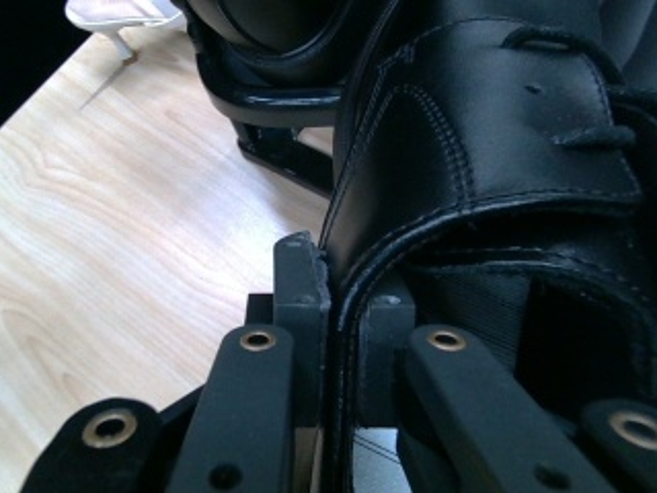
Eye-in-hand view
the surface at (33, 325) camera distance	13.3 inches
distance from camera to the surface at (52, 374)	12.5 inches
distance from camera to the surface at (165, 192)	14.5 inches
the surface at (582, 99) distance from lens	3.4 inches
shallower of the surface at (120, 177) and the surface at (495, 142)	The surface at (495, 142)
